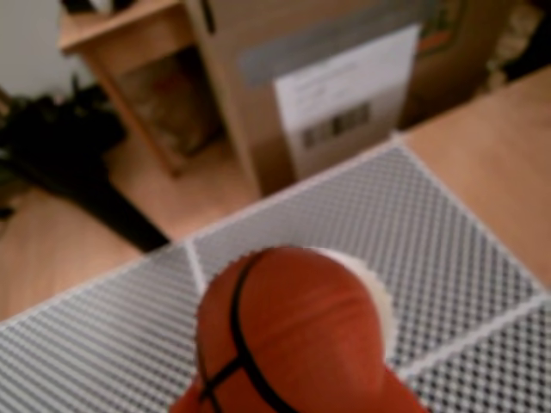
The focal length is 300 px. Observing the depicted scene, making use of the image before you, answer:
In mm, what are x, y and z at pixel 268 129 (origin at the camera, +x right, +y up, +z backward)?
(-8, 115, -424)

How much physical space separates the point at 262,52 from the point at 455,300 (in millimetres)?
314

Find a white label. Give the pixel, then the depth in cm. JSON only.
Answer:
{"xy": [344, 95], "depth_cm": 43.3}

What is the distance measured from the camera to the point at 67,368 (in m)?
0.279

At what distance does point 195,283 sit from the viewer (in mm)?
299

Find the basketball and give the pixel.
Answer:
(289, 335)

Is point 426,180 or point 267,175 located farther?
point 267,175

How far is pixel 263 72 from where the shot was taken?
0.355 m

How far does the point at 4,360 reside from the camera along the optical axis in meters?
0.291

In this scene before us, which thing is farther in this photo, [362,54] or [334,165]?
[334,165]

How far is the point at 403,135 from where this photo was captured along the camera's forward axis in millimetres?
350

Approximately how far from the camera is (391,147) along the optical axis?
13.46 inches

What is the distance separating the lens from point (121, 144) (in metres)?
1.068

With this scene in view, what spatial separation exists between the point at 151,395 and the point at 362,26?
0.450m

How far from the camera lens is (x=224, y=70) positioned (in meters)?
0.334

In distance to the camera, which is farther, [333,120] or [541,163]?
[333,120]

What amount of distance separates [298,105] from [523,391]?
37.3 centimetres

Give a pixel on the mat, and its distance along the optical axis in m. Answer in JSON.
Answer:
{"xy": [448, 215], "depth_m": 0.292}

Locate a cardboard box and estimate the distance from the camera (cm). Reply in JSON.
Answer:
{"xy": [284, 78], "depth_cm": 37.2}

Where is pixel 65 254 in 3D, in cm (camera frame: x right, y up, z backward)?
(-60.4, -12.7, -87.0)

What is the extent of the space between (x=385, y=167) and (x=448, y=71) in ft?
0.941
